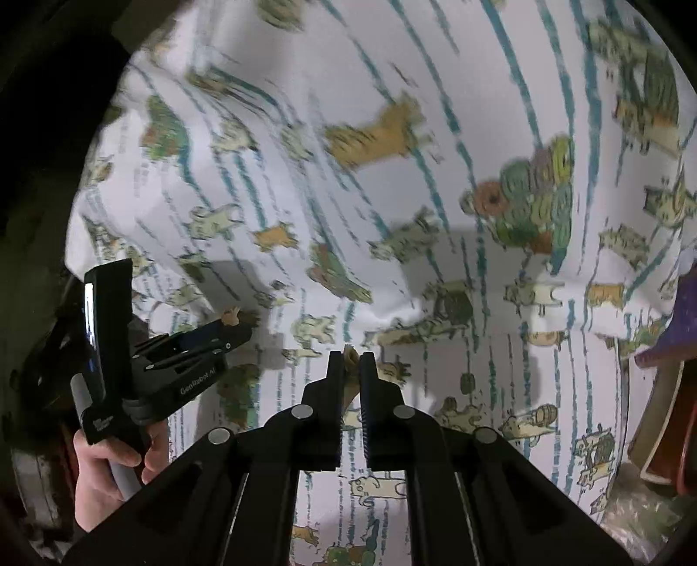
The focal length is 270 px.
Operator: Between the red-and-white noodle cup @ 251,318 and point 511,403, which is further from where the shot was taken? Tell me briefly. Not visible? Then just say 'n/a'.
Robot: n/a
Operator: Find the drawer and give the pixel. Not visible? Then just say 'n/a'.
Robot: n/a
